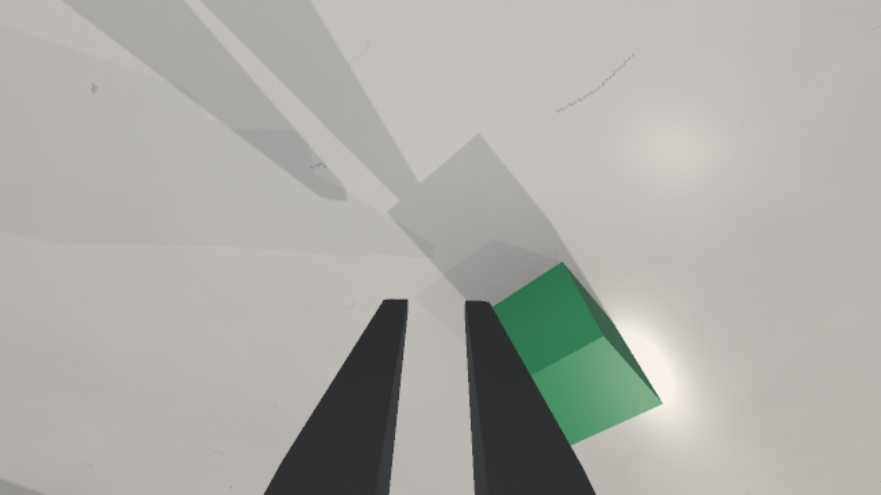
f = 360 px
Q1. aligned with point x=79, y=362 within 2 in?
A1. no

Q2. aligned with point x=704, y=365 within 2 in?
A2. no

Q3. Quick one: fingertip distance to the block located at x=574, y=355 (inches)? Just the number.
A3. 1.5

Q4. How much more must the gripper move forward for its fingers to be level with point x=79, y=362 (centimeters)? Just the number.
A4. 1.9

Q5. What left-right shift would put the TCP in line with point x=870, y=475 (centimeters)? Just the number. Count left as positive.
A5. -21.8

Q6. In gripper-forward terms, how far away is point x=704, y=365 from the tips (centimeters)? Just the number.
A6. 2.1

